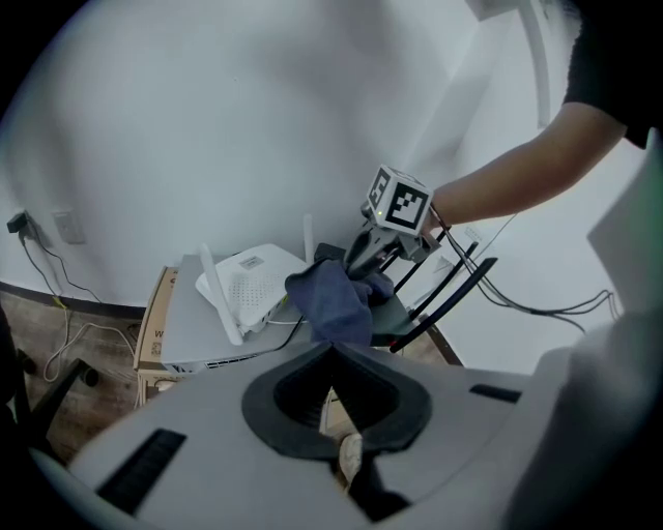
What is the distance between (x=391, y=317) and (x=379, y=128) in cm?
39.8

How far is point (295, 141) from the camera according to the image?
0.247 meters

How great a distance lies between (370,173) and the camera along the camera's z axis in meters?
0.346

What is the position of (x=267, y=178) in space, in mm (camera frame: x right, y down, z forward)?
(-129, -173, 277)

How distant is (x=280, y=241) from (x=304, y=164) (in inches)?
7.68

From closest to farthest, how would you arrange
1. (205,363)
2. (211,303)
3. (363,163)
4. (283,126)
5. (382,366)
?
1. (382,366)
2. (205,363)
3. (211,303)
4. (283,126)
5. (363,163)

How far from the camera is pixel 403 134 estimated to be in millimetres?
295

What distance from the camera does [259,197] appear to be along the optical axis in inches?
11.66

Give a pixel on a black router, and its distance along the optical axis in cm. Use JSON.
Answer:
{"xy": [414, 312], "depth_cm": 29.3}

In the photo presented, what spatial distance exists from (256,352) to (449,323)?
3.590ft

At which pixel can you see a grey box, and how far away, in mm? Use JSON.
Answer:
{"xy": [192, 322], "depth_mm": 166}

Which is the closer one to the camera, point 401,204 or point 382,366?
point 382,366

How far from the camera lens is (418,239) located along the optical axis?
0.698 feet

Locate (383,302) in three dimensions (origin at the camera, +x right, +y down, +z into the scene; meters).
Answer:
(0.101, 0.075, 0.294)

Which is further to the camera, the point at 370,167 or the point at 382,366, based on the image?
the point at 370,167

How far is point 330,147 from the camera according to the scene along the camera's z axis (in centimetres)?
27.8

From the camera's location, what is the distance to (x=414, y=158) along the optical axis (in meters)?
0.350

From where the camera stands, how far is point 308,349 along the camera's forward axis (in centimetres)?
9.0

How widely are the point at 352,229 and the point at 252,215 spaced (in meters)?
0.268
